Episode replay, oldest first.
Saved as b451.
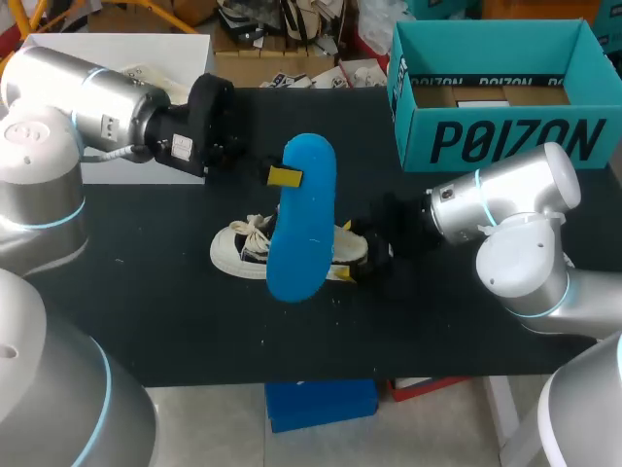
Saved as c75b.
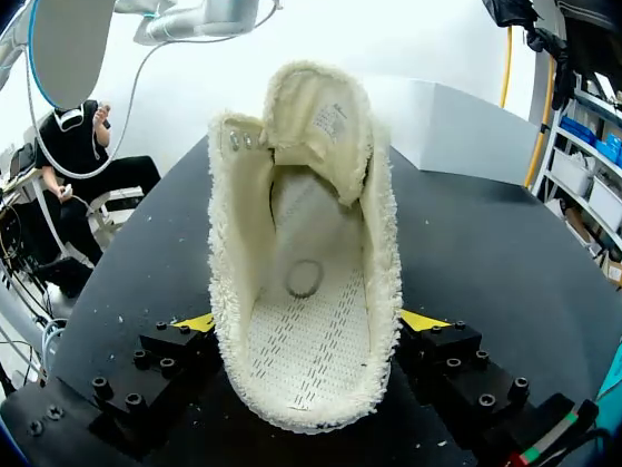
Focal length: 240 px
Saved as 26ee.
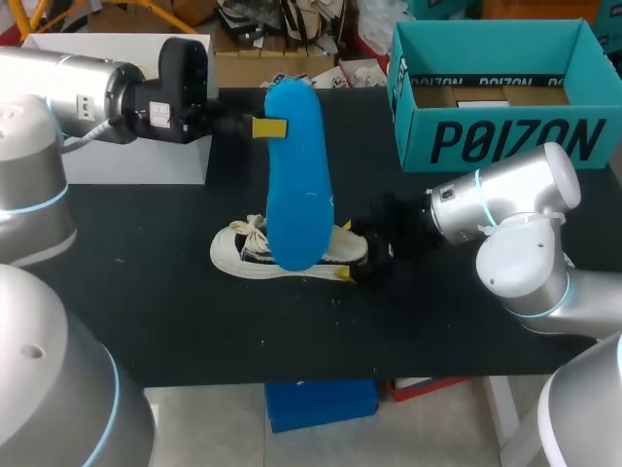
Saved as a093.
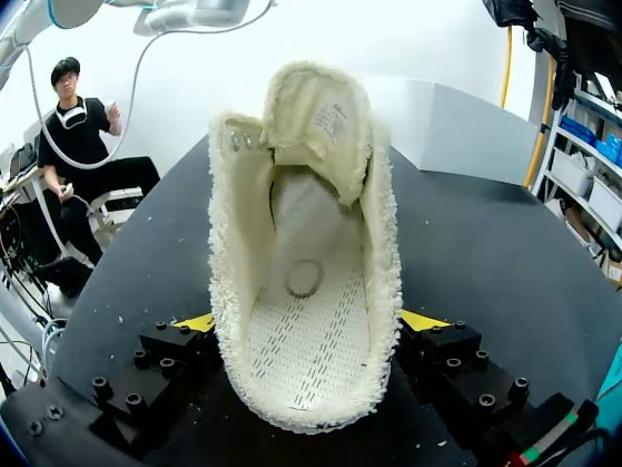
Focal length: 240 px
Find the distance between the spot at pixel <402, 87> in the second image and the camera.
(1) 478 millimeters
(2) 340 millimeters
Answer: (2) 340 millimeters
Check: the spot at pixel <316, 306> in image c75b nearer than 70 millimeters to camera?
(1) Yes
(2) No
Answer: (2) No
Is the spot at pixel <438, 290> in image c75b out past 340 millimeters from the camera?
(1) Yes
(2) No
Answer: (2) No
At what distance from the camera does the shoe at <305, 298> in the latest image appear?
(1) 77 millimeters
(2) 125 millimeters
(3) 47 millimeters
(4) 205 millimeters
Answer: (2) 125 millimeters
